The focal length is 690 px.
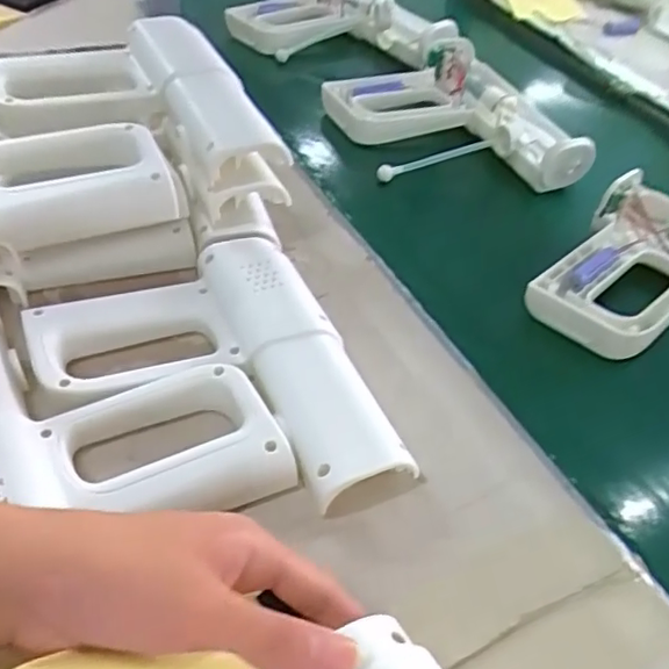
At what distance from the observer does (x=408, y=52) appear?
0.781 m

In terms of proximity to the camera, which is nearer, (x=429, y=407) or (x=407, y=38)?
(x=429, y=407)

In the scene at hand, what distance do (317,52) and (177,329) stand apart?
1.531 ft

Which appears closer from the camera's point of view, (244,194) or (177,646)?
(177,646)

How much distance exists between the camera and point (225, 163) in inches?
18.31

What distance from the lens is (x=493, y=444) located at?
40.5cm

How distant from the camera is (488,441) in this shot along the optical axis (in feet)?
1.332

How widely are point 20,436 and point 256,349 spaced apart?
138 millimetres

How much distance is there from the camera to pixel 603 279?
51.0cm

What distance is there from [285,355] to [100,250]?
0.544 ft

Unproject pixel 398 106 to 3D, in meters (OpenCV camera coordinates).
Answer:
(0.063, -0.224, 0.677)

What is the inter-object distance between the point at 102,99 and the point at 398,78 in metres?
0.319

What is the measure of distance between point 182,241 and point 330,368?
15.7cm

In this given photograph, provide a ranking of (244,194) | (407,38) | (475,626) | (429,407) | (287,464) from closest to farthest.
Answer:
(475,626) → (287,464) → (429,407) → (244,194) → (407,38)

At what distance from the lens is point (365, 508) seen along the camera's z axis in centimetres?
38.0

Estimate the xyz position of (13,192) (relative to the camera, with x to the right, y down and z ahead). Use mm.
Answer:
(-200, -89, 429)

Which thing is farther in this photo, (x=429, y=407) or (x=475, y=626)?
(x=429, y=407)

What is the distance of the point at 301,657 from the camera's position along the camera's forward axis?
0.245m

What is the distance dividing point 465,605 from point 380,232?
1.234ft

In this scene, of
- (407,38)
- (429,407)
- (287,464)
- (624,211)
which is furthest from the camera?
(407,38)

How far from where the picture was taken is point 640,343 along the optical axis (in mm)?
478

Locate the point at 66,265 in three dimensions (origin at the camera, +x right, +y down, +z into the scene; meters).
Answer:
(-0.186, -0.048, 0.478)

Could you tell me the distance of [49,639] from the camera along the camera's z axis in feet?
0.804
